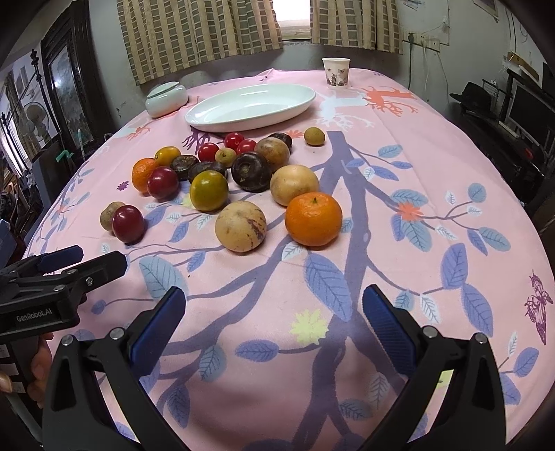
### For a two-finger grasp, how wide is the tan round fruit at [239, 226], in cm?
Best guess: 3.9 centimeters.

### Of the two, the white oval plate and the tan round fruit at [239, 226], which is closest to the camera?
It looks like the tan round fruit is nearer.

